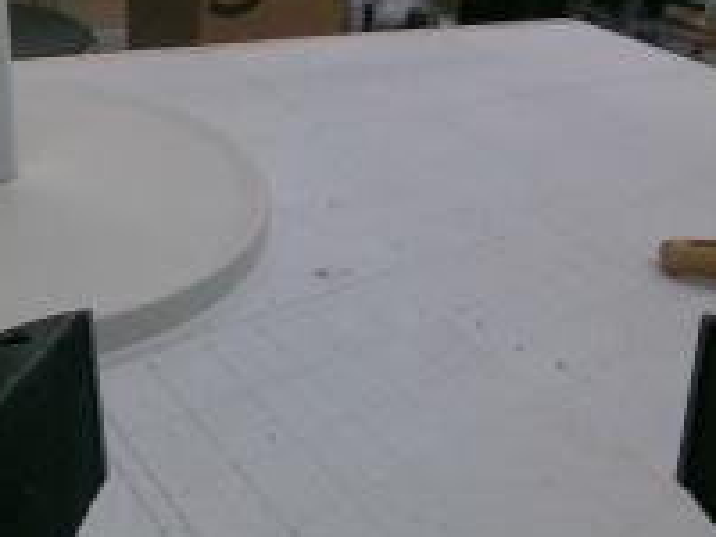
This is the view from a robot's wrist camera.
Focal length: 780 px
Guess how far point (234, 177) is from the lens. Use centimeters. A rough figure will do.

32 centimeters

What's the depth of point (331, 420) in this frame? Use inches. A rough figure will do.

9 inches

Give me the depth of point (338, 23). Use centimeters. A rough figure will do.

209 centimeters

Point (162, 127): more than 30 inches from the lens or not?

no

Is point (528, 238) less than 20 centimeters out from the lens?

no

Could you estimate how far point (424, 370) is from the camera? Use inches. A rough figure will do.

10 inches

